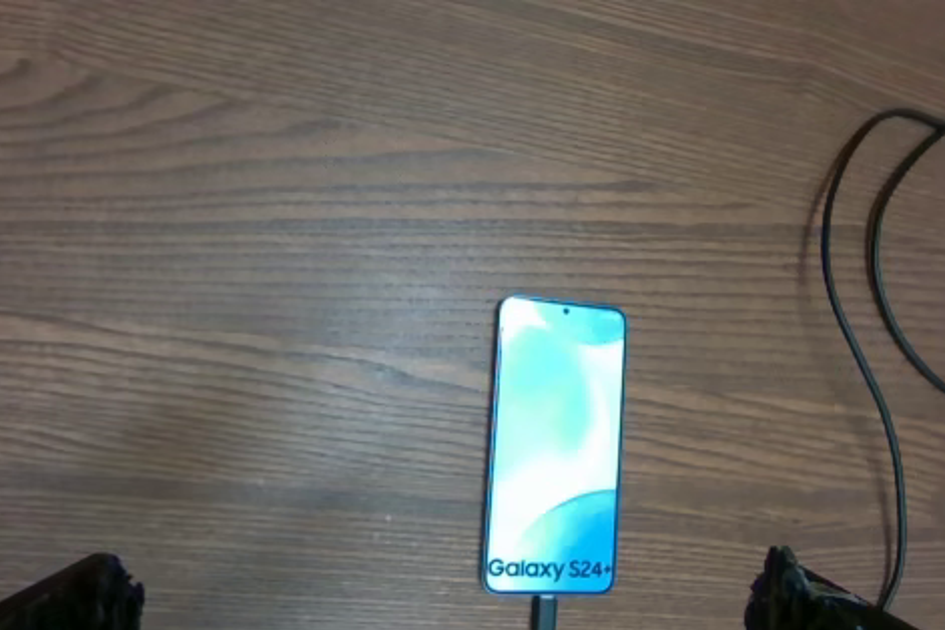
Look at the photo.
left or right from the gripper to the phone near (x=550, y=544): right
end effector advance needed to reach the phone: 19.8 centimetres
